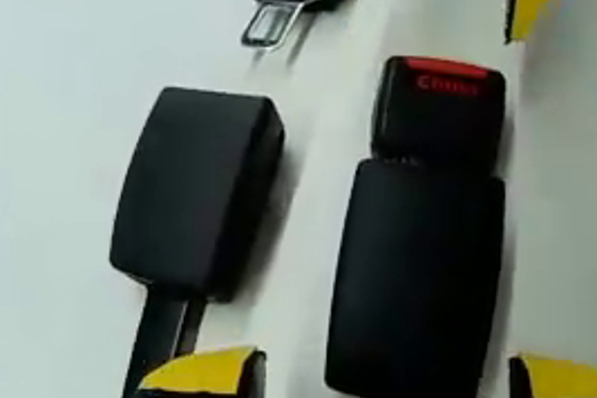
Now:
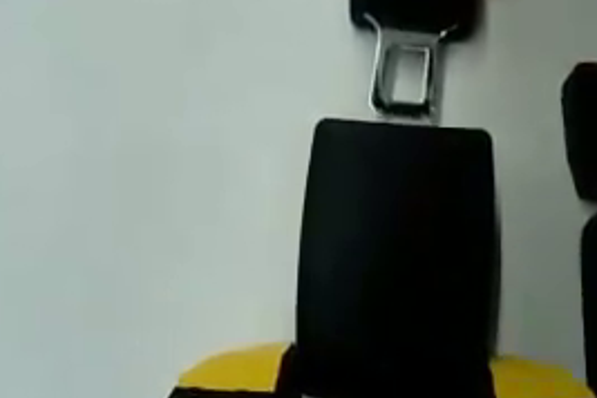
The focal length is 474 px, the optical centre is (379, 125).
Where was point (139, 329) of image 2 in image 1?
[52, 218]
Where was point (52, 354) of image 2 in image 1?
out of view
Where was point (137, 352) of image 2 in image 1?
[46, 233]
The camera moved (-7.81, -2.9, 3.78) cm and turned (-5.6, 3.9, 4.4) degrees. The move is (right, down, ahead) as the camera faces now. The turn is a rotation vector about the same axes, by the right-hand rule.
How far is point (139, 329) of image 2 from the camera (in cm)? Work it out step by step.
Match in image 1: (52, 218)
Lens distortion: too large to triangulate
Depth ≈ 12.8 cm
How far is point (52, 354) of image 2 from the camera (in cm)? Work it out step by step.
Match in image 1: out of view, so can't triangulate
Depth ≈ 12.0 cm
